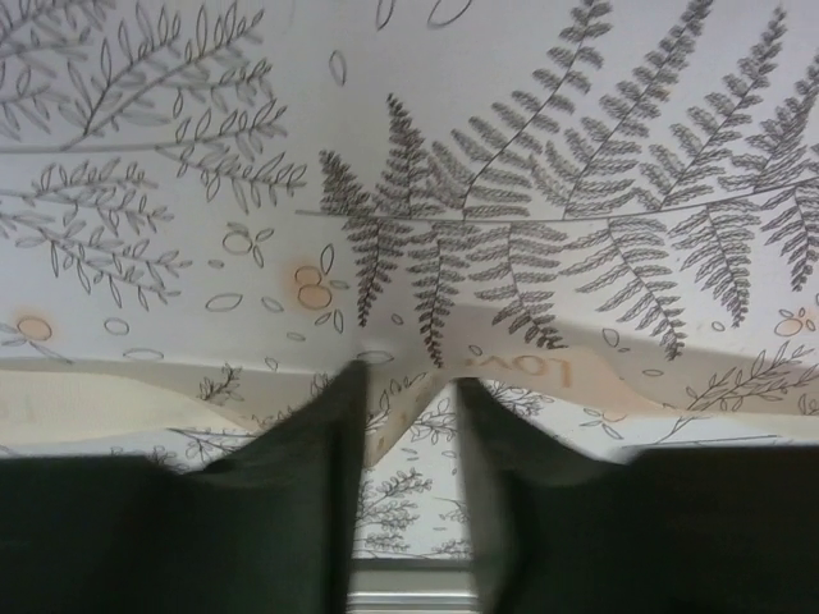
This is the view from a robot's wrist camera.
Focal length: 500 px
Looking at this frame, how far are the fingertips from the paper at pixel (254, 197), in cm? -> 7
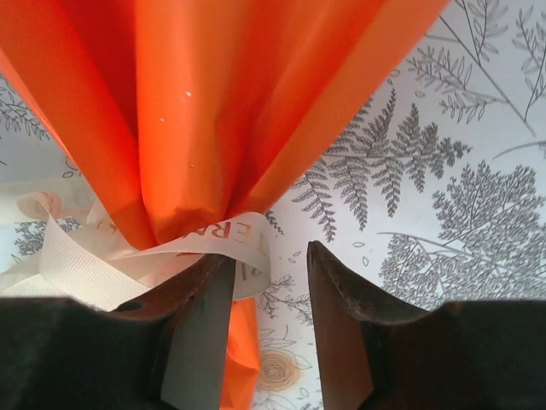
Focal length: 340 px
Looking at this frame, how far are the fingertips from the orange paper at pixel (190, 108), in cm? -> 7
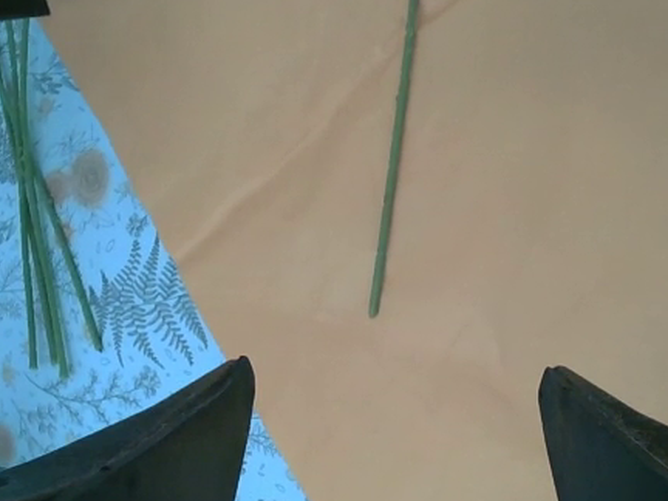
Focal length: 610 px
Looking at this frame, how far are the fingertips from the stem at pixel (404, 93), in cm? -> 25
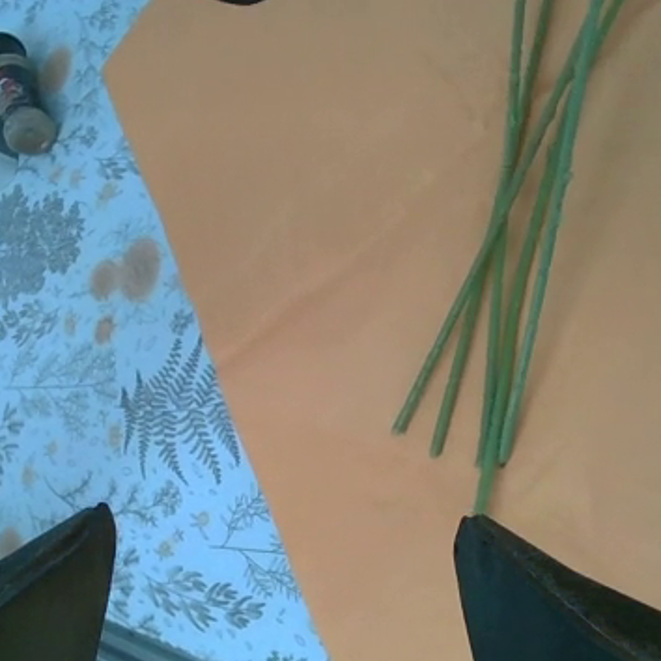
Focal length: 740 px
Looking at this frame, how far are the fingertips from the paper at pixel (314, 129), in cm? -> 35
